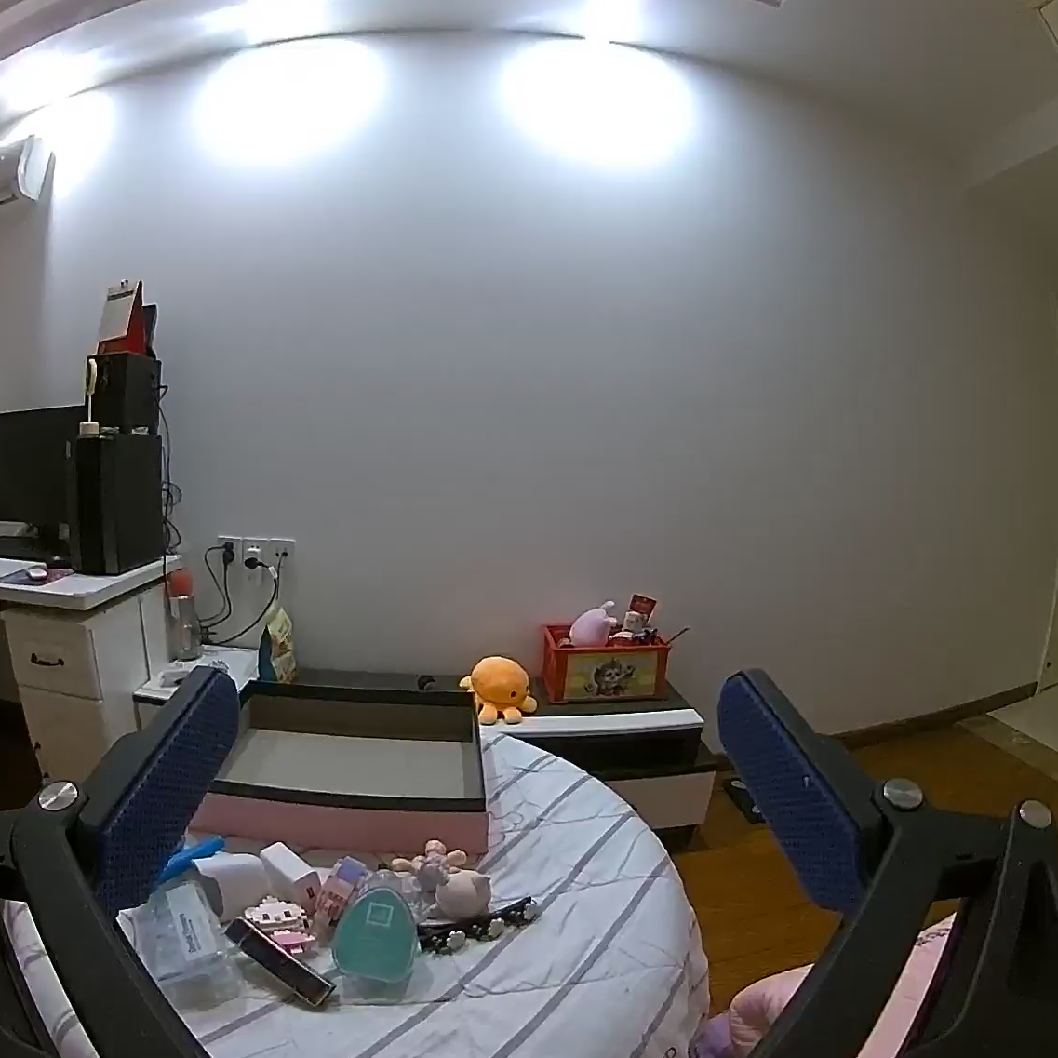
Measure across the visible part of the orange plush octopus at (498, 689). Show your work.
Actual size ≈ 18.5 cm
Endpoints: (484, 657), (515, 724)
Size in pixels = √((515 - 484)² + (724 - 657)²) = 74 px
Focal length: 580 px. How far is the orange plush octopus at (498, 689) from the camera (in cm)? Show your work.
Distance = focal length × actual size / size in pixels = 580 × 18.5 / 74 = 145.0 cm
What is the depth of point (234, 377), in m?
1.564
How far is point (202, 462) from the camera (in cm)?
158.4
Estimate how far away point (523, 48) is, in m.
1.501
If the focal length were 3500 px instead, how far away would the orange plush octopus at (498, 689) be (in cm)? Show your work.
Distance = focal length × actual size / size in pixels = 3500 × 18.5 / 74 = 875.0 cm
